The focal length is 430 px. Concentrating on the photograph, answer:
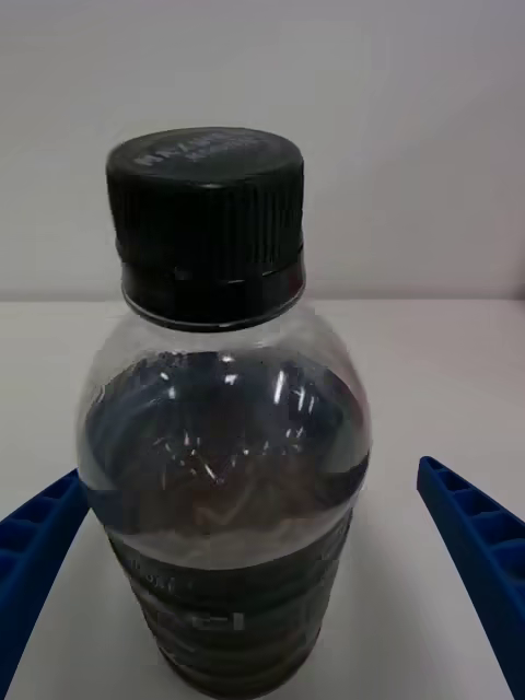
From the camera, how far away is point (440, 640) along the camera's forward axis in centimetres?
17.2

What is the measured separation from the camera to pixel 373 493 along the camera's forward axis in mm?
227

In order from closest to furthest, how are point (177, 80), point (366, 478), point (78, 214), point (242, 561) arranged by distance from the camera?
point (242, 561)
point (366, 478)
point (177, 80)
point (78, 214)

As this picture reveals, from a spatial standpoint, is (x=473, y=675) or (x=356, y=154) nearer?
(x=473, y=675)

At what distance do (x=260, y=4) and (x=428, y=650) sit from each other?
334 millimetres

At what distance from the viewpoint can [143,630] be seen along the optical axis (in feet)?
0.573

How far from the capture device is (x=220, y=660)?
12.2 centimetres

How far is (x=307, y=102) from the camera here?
277mm

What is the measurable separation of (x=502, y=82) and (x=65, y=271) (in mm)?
343

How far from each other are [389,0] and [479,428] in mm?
256

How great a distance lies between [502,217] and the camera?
327 millimetres

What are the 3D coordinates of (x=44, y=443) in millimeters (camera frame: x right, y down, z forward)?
(-127, 54, 251)

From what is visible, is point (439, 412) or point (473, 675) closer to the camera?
point (473, 675)

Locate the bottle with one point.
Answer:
[218,438]

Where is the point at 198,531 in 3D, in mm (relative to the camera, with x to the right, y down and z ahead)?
(-12, 35, 83)

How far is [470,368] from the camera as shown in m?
0.304

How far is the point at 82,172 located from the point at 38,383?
15.2 cm

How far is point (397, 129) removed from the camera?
28.8cm
